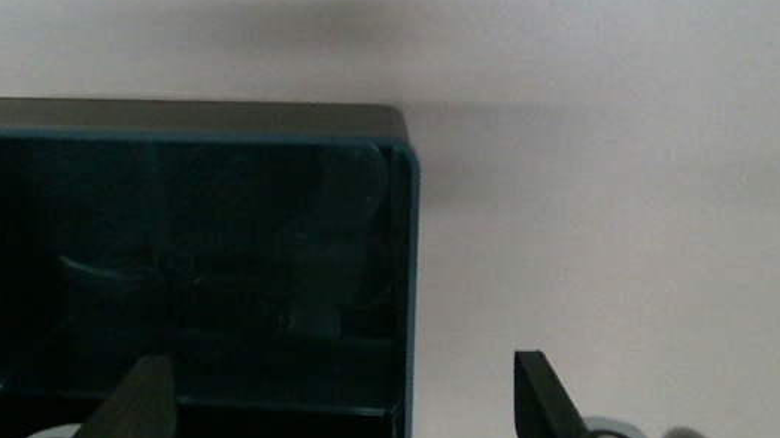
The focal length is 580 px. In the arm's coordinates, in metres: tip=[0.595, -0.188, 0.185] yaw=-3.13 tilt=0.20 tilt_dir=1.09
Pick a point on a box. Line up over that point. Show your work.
Box: pixel (85, 237)
Where the gripper would land: (391, 159)
Offset right in the picture ≈ -0.202 m
Offset up in the picture ≈ -0.058 m
Picture right, in the arm's axes = (cos(yaw), sin(yaw)) = (cos(-3.13), sin(-3.13)) = (-1.000, -0.012)
Picture up, in the arm's axes = (-sin(yaw), cos(yaw)) = (0.012, -1.000)
Move = offset right × picture right + offset up × picture up = -0.202 × (-1.000, -0.012) + (-0.058) × (0.012, -1.000) = (0.201, 0.060) m
Target = tip + move = (0.595, -0.188) + (0.201, 0.060) = (0.796, -0.128) m
Distance to move = √(0.201² + 0.060²) = 0.210 m
Lined up already (within 0.02 m)? 0.210 ≥ 0.02, so no
